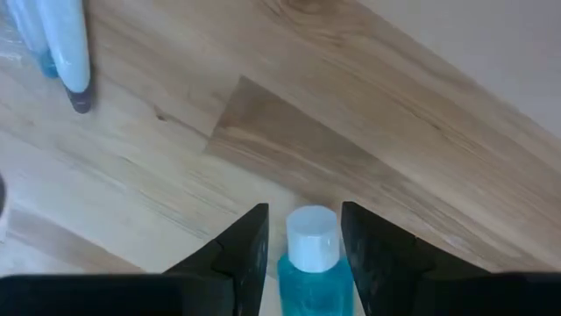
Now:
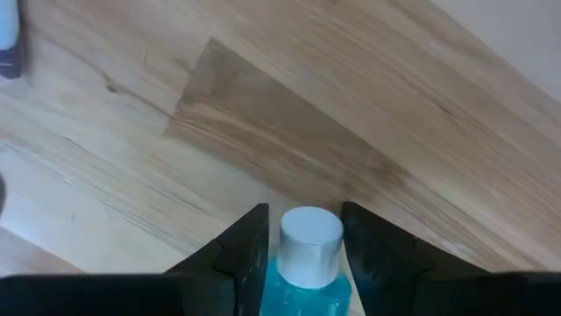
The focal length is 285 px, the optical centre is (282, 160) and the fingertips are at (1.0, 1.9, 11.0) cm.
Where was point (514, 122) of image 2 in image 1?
[495, 136]
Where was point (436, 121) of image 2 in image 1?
[430, 136]
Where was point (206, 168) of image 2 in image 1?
[239, 179]
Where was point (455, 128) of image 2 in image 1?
[446, 141]
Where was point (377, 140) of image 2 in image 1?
[380, 152]
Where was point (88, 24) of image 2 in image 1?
[143, 69]
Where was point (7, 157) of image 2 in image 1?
[76, 173]
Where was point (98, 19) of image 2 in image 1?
[151, 65]
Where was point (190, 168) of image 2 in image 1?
[225, 179]
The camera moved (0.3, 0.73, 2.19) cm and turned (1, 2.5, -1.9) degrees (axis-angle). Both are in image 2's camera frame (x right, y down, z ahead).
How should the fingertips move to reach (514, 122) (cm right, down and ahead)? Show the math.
Same point in image 1: (495, 136)
Lens distortion: small
Without the rotation = (495, 136) rotated by (-1, -2.5, 1.9) degrees = (477, 148)
Parallax in x = 477 − 514 = -37 px
Pixels from centre = 477 − 282 = 195 px
Depth = (focal length × move right − pixels from centre × move ahead) ÷ parallax = (285 × 0.3 − 195 × 2.19) ÷ (-37) = (85.5 − 427.05) ÷ (-37) = -341.55 ÷ (-37) = 9.2 cm
Right of the camera = (x − centre x) × depth ÷ focal length = (514 − 282) × 9.2 ÷ 285 = 7.5 cm
Down from the camera = (y − centre y) × depth ÷ focal length = (122 − 160) × 9.2 ÷ 285 = -1.2 cm
Offset = (right, down, depth) − fingertips = (7.5, -1.2, 9.2) − (1.0, 1.9, 11.0) = (6.5, -3.1, -1.8) cm
Between the fingers? no
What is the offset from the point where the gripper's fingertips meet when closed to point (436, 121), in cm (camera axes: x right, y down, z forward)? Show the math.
Same point in image 1: (430, 136)
Lens distortion: small
Without the rotation = (430, 136) rotated by (-1, -2.5, 1.9) degrees = (415, 146)
Parallax in y = 146 − 121 = 25 px
Pixels from centre = 146 − 160 = -14 px
Depth = (focal length × move down − pixels from centre × move ahead) ÷ parallax = (285 × 0.73 − (-14) × 2.19) ÷ 25 = (208.05 − (-30.66)) ÷ 25 = 238.71 ÷ 25 = 9.5 cm
Right of the camera = (x − centre x) × depth ÷ focal length = (436 − 282) × 9.5 ÷ 285 = 5.1 cm
Down from the camera = (y − centre y) × depth ÷ focal length = (121 − 160) × 9.5 ÷ 285 = -1.3 cm
Offset = (right, down, depth) − fingertips = (5.1, -1.3, 9.5) − (1.0, 1.9, 11.0) = (4.1, -3.2, -1.5) cm
Between the fingers? no
